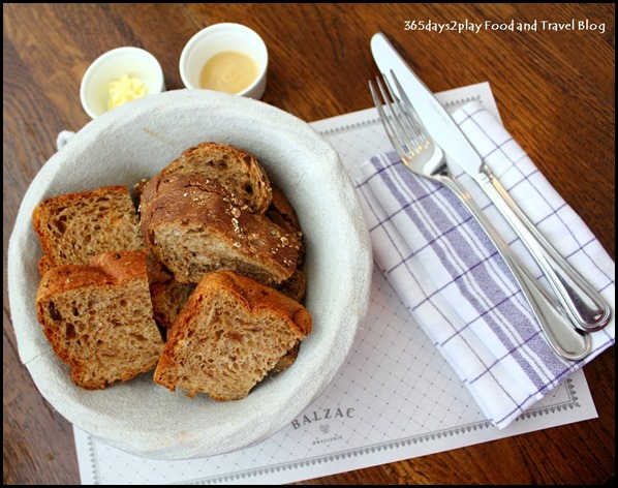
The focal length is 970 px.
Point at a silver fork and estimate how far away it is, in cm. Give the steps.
Location: (439, 171)
Endpoints: (369, 82), (584, 357)
Size in the image = √((584 − 369)² + (357 − 82)²) = 349 px
Physical size ≈ 21.5 cm
Depth = focal length × physical size / size in the image = 970 × 21.5 / 349 = 59.8 cm
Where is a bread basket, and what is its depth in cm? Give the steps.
Location: (325, 270)
Endpoints: (151, 456), (250, 99)
Size in the image = √((250 − 151)² + (456 − 99)²) = 370 px
Physical size ≈ 20.1 cm
Depth = focal length × physical size / size in the image = 970 × 20.1 / 370 = 52.7 cm
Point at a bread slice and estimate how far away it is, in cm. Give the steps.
Location: (228, 337)
Endpoints: (156, 380), (292, 300)
Size in the image = √((292 − 156)² + (380 − 300)²) = 158 px
Physical size ≈ 8.5 cm
Depth = focal length × physical size / size in the image = 970 × 8.5 / 158 = 52.2 cm
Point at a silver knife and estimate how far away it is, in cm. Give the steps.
Location: (474, 165)
Endpoints: (373, 37), (603, 327)
Size in the image = √((603 − 373)² + (327 − 37)²) = 370 px
Physical size ≈ 22.5 cm
Depth = focal length × physical size / size in the image = 970 × 22.5 / 370 = 59.0 cm
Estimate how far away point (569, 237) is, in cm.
58.9
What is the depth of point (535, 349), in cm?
58.0
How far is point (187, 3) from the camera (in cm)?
65.6
